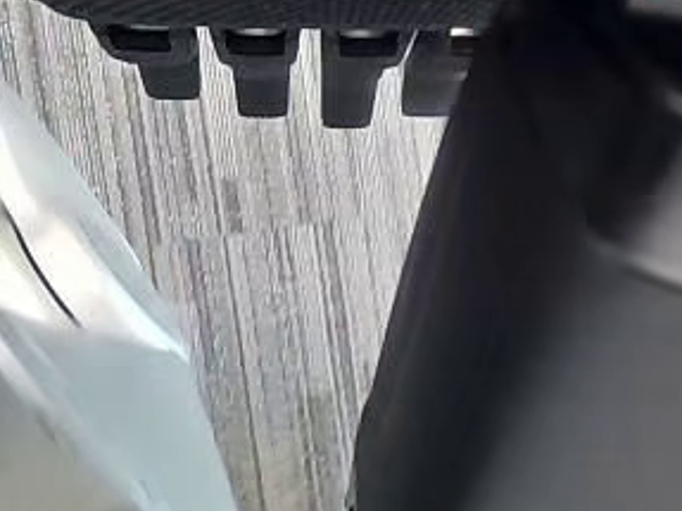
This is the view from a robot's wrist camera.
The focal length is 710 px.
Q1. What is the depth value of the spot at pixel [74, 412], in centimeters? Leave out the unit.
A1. 11.2

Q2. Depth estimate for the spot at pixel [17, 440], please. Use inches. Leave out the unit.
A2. 4.1

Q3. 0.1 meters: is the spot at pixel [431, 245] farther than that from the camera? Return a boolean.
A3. false

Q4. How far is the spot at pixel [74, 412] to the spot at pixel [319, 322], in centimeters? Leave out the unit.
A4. 53.4

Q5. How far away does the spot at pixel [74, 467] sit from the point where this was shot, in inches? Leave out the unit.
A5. 4.2

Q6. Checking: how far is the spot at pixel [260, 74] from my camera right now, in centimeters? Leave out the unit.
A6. 13.4

